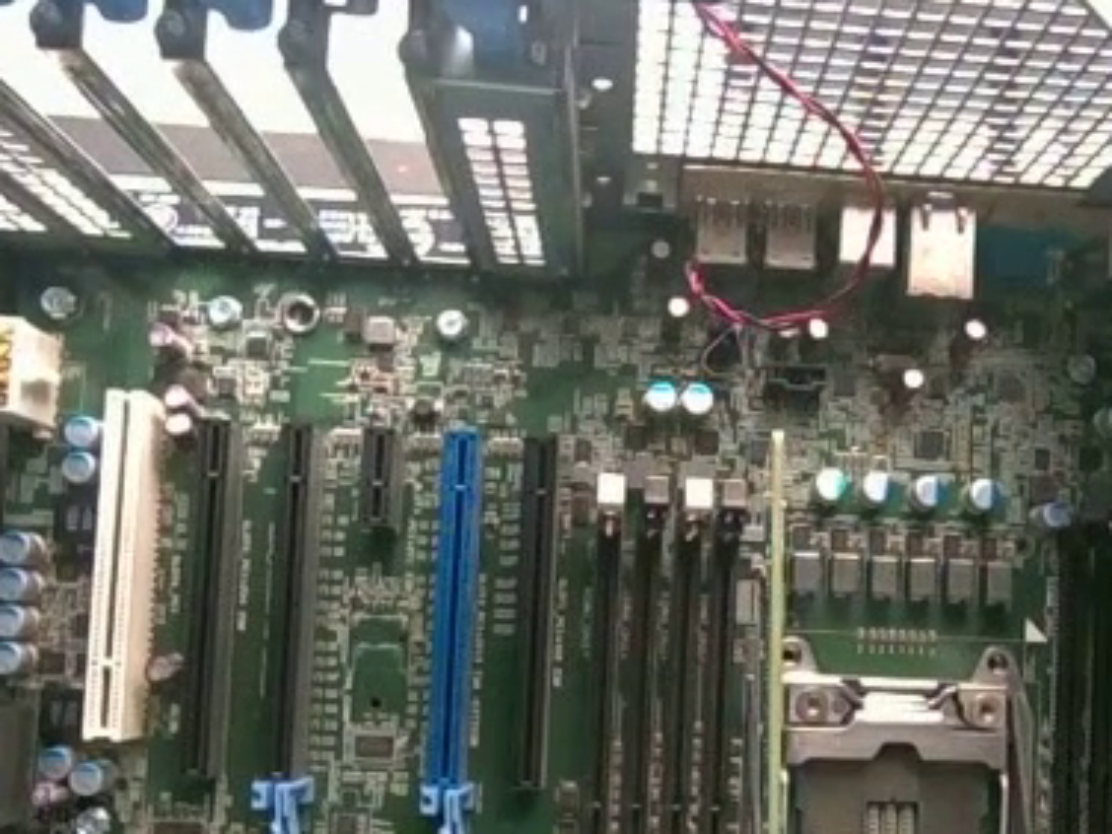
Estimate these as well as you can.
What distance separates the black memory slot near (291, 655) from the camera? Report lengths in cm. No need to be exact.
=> 30 cm
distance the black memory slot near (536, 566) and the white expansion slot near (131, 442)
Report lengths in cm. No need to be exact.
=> 10 cm
